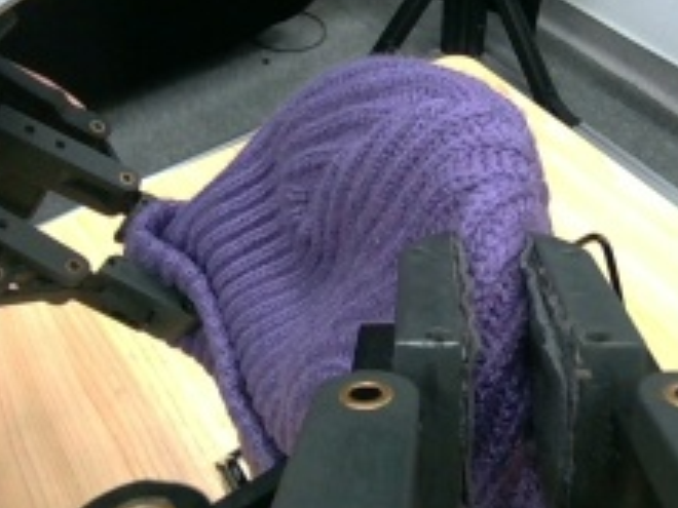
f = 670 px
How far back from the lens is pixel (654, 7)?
It's about 143.8 cm away.
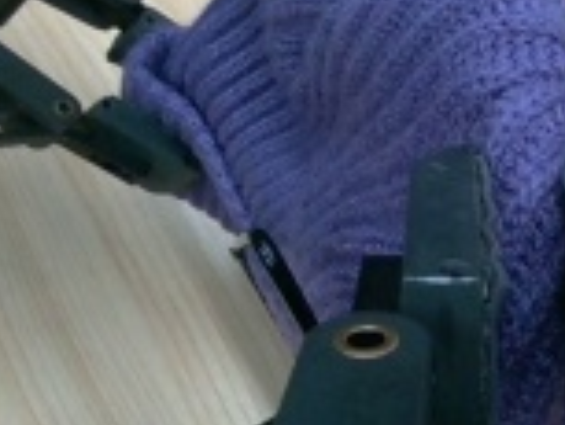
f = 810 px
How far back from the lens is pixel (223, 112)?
It's about 21.0 cm away.
